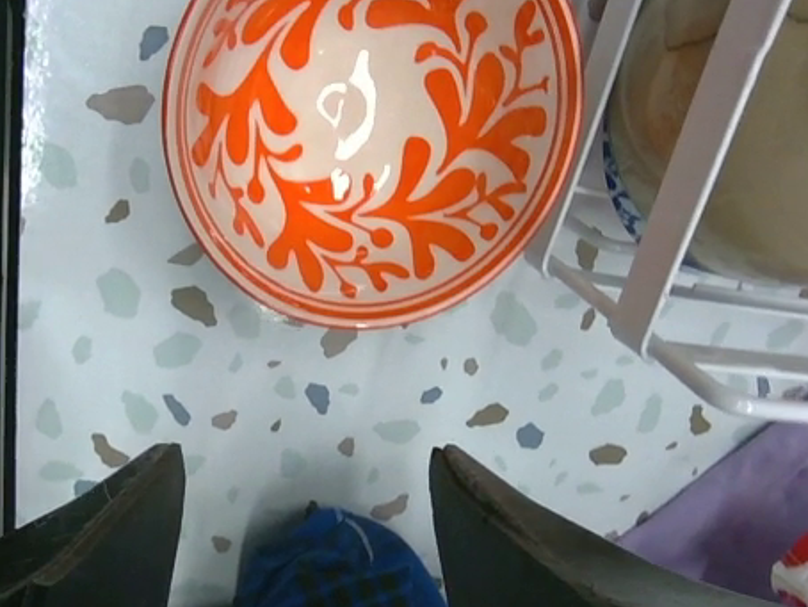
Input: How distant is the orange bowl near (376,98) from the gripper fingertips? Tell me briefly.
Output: Looks like 13.5 centimetres.
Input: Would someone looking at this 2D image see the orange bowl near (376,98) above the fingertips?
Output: Yes.
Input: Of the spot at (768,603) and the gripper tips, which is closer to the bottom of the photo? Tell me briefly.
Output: The spot at (768,603) is closer to the bottom edge than the gripper tips.
